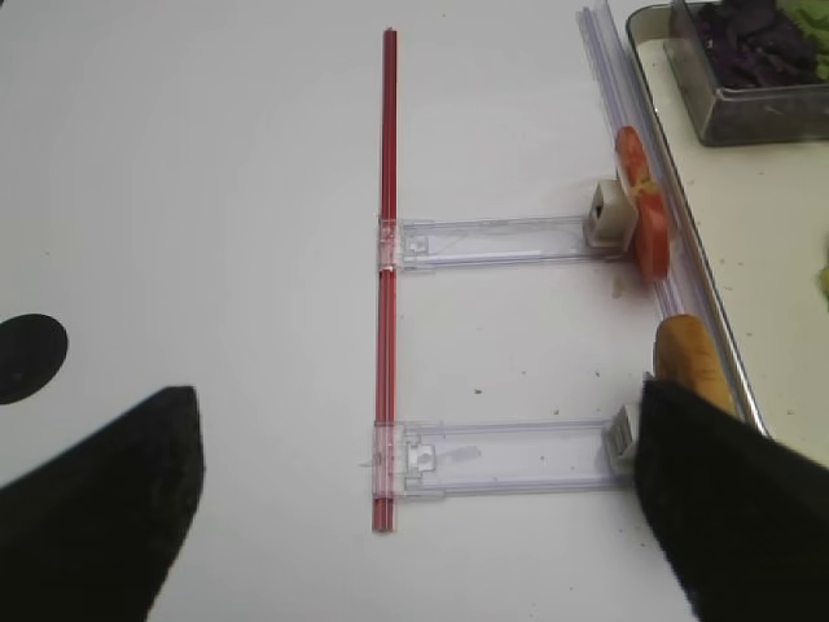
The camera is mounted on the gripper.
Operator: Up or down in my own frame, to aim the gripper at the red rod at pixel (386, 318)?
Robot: Go down.
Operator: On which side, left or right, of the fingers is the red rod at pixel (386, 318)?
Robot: My answer: left.
